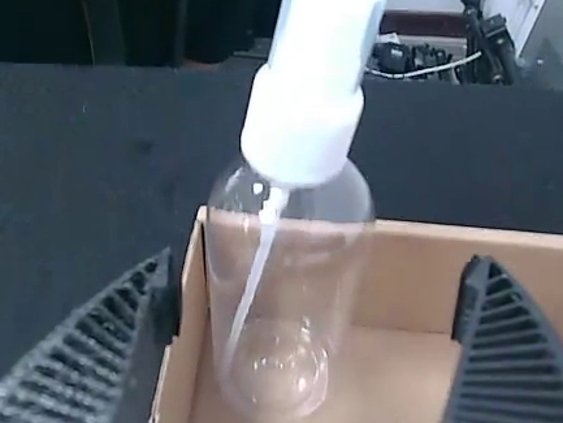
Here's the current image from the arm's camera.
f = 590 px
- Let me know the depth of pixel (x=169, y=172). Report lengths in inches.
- 10.8 inches.
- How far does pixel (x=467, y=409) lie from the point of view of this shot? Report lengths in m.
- 0.090 meters.
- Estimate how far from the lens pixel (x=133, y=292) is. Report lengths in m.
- 0.113 meters.
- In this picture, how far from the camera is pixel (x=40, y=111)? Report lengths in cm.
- 30.2 centimeters.
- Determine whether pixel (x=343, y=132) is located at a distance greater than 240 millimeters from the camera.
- No.
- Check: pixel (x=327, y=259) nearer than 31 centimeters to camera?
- Yes.
